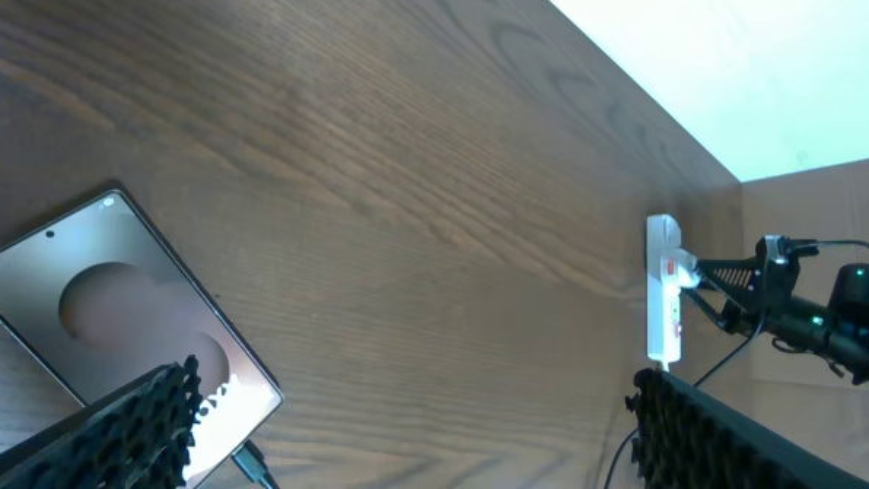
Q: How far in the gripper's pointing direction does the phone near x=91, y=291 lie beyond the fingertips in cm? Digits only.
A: 13.5
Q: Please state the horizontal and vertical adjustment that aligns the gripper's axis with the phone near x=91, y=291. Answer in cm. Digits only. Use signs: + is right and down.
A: -17.5, 6.6
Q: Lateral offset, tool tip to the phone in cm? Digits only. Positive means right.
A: -17.5
